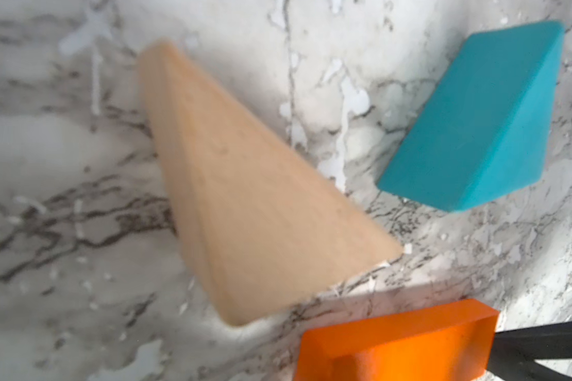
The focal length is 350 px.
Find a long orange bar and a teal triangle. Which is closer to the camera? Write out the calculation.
Long orange bar: pixel (417, 353), depth ~ 11.4 cm
Teal triangle: pixel (472, 151), depth ~ 8.9 cm
Depths: 8.9 < 11.4
Closer: teal triangle
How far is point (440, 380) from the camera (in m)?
0.126
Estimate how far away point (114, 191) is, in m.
0.067
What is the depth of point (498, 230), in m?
0.157
